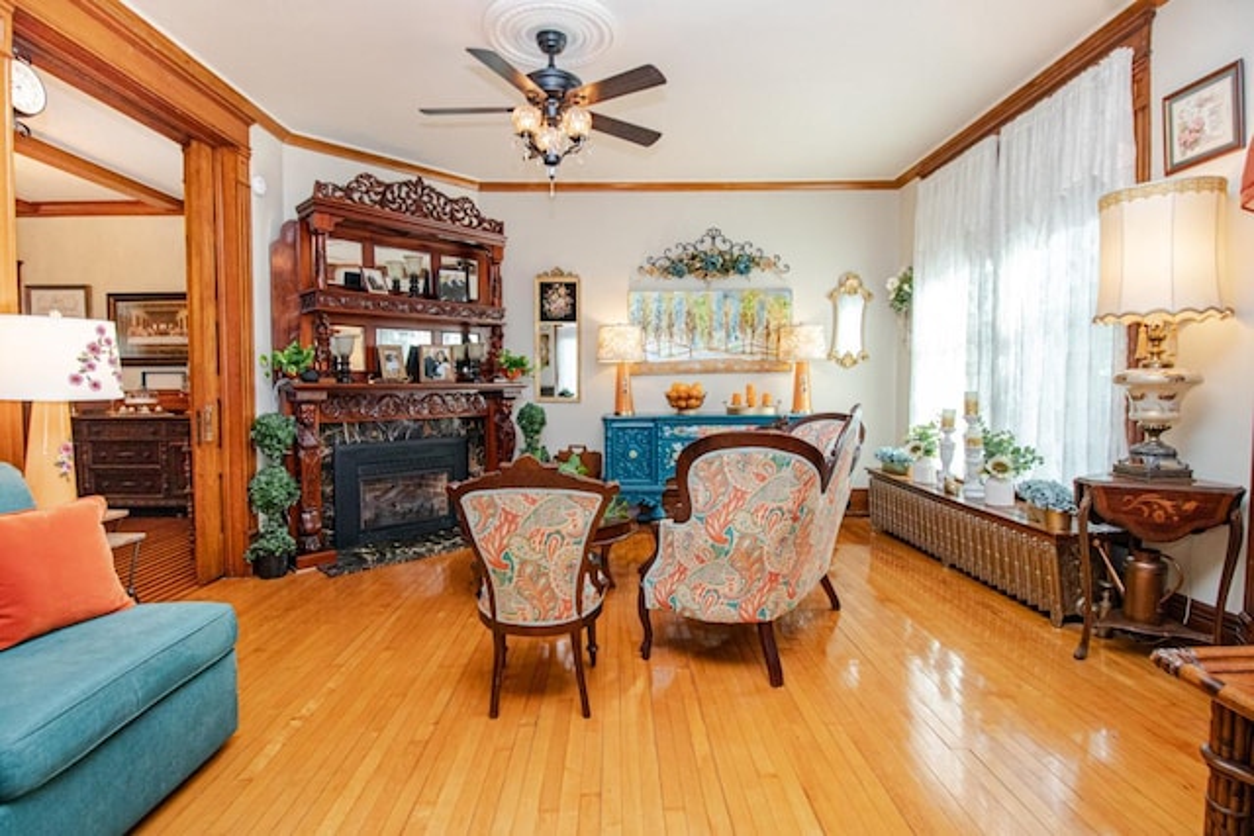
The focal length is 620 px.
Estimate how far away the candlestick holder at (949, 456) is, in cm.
434.4
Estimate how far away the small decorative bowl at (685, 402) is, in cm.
554.7
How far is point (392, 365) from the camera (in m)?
4.86
